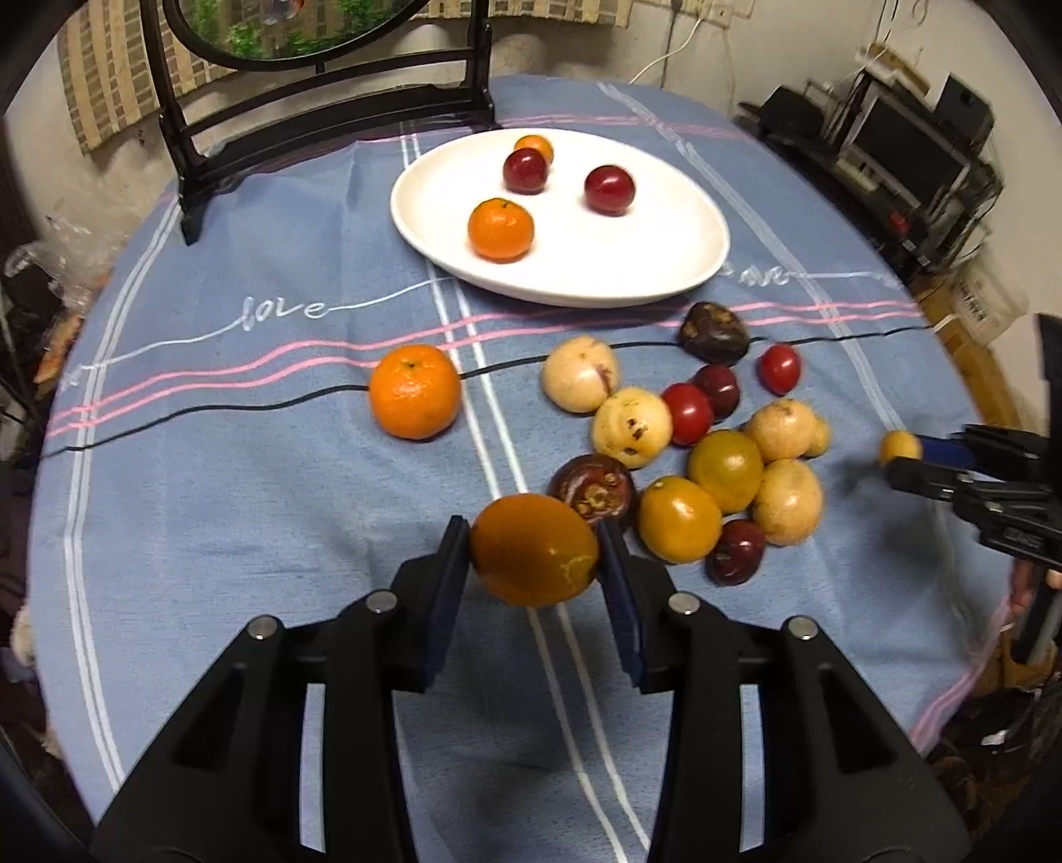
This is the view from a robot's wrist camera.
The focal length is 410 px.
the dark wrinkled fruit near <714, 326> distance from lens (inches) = 9.0
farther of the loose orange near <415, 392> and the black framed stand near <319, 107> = black framed stand
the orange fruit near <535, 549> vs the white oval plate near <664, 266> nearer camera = orange fruit
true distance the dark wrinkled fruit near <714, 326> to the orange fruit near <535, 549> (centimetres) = 19.0
